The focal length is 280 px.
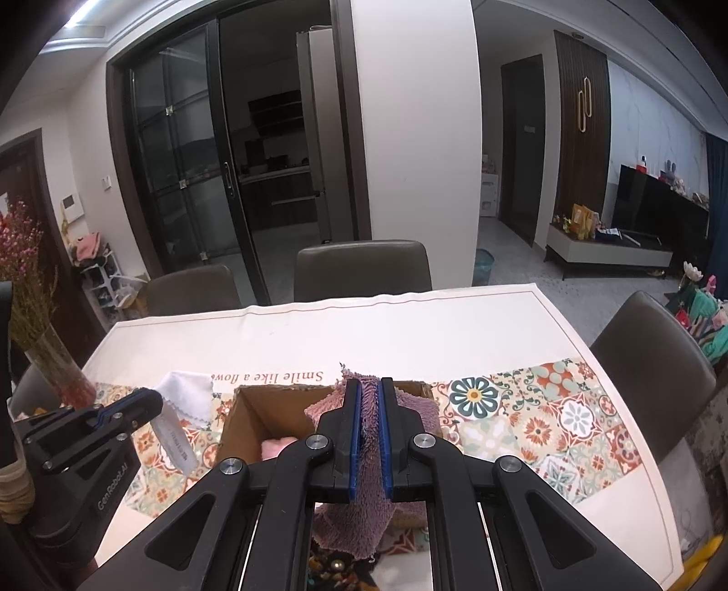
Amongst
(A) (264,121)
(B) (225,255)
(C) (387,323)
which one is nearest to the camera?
(C) (387,323)

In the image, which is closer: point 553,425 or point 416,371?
point 553,425

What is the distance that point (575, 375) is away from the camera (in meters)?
0.455

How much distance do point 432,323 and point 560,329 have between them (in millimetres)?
329

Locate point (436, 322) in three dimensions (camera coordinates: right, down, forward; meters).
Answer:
(0.157, 0.021, 0.637)

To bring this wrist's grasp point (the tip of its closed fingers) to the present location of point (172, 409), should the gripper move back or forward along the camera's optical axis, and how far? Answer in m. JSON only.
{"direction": "forward", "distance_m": 0.040}

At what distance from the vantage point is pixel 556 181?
6.354ft

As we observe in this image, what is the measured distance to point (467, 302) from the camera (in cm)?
68.7

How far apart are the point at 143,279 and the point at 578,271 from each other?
3.620m

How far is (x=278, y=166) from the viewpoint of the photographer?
314.7 centimetres

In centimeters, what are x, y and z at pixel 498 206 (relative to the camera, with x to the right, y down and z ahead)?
(177.5, -145.9, 332.5)

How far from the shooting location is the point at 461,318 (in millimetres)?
642

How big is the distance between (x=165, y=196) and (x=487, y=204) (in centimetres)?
359.3

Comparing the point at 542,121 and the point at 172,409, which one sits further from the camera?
the point at 542,121

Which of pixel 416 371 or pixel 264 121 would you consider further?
pixel 264 121

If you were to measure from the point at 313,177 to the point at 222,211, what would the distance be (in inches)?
23.52

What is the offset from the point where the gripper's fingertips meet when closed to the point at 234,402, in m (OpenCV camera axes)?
(-0.164, 0.072, 0.173)

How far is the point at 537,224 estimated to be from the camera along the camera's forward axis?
8.033ft

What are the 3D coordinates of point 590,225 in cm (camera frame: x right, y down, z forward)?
(194.8, -77.1, 180.1)

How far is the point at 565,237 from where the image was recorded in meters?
1.910

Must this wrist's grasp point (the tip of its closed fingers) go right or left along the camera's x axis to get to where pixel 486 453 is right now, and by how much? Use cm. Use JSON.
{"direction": "right", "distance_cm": 18.3}

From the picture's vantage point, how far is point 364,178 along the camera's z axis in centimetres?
129.3

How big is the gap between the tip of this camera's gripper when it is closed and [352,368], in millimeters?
424

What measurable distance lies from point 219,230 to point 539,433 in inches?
73.28

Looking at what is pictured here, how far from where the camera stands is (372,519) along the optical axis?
0.341 feet

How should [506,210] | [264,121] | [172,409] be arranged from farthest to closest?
[506,210] > [264,121] > [172,409]

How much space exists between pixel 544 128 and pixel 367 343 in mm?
3106
